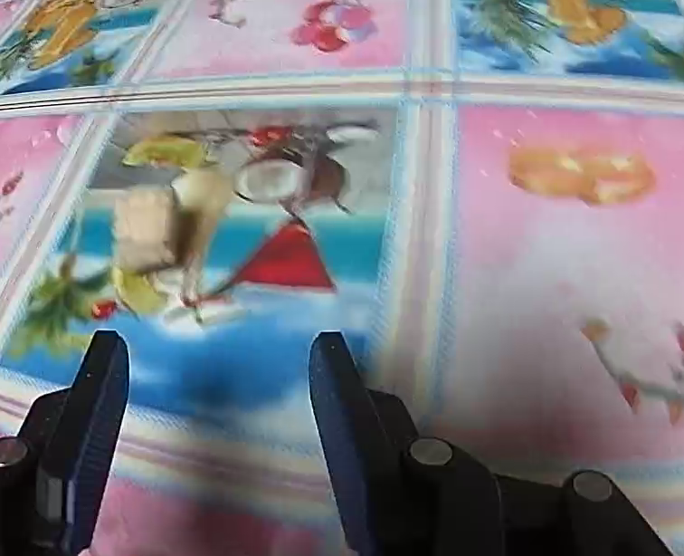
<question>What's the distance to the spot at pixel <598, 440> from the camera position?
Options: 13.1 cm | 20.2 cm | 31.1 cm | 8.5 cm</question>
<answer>13.1 cm</answer>
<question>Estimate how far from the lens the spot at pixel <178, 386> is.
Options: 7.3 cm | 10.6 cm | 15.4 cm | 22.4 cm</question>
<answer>15.4 cm</answer>
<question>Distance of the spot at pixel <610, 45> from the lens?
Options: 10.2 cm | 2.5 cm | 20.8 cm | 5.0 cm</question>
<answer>20.8 cm</answer>
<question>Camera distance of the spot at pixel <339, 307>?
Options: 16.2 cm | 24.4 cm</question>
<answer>16.2 cm</answer>
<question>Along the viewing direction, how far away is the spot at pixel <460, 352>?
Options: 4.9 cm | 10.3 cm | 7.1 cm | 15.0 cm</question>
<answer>15.0 cm</answer>
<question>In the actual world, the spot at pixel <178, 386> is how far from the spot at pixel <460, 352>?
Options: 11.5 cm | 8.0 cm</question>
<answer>8.0 cm</answer>
